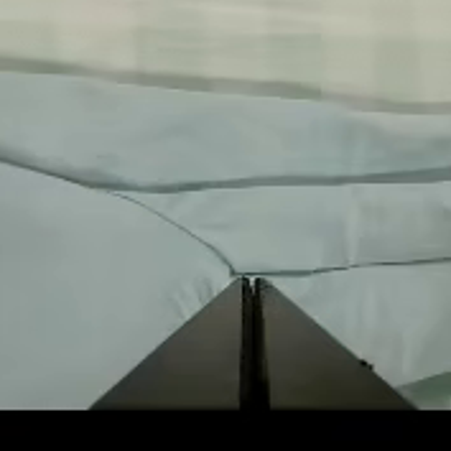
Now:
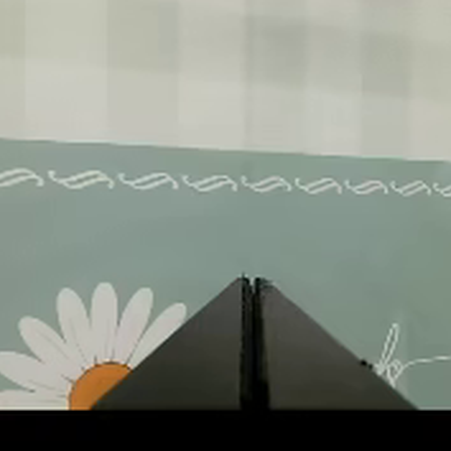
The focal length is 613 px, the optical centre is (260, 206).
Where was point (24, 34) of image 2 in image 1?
out of view
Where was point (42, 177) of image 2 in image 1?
out of view
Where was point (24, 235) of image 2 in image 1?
out of view
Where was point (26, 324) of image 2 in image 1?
out of view
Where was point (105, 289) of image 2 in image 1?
out of view
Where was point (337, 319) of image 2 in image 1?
out of view
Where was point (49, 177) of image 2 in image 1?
out of view
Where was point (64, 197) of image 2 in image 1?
out of view
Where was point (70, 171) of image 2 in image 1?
out of view
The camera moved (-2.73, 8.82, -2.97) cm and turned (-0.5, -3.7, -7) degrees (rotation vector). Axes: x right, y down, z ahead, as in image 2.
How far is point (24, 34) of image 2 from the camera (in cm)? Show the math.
In image 1: out of view, so can't triangulate
Estimated depth ≈ 29.7 cm
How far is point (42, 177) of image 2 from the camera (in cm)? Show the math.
In image 1: out of view, so can't triangulate
Estimated depth ≈ 30.2 cm
